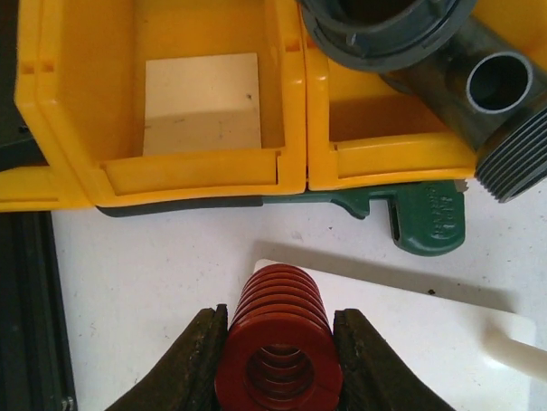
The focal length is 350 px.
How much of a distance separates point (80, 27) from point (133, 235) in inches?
4.67

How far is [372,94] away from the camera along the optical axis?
225 mm

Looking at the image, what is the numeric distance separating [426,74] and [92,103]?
167 millimetres

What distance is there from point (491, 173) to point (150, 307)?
19.7 centimetres

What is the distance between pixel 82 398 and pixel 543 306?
280 millimetres

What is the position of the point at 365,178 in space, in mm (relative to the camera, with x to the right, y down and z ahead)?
(50, -14, 189)

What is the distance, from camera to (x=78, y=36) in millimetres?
178

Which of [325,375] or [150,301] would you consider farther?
[150,301]

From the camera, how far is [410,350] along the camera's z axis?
191 mm

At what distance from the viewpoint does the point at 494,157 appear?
0.462ft

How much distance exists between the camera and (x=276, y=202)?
0.216 m

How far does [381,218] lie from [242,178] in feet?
0.296

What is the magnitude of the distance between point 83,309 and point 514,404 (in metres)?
0.260

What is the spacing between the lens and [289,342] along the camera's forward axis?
0.080 metres

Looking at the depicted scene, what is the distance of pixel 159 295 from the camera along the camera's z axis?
0.217 m

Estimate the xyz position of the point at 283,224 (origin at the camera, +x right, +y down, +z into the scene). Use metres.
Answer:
(0.006, 0.012, 0.220)

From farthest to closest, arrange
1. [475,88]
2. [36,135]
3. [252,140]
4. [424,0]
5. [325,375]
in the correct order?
[252,140]
[36,135]
[475,88]
[424,0]
[325,375]

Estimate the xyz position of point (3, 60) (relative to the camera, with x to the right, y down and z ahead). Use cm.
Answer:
(-13.8, -7.4, 18.1)

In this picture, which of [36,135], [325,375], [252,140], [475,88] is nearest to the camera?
[325,375]

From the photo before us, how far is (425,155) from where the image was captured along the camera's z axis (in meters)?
0.182

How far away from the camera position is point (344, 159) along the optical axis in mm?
182

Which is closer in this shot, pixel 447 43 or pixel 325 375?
pixel 325 375

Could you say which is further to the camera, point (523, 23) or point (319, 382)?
point (523, 23)
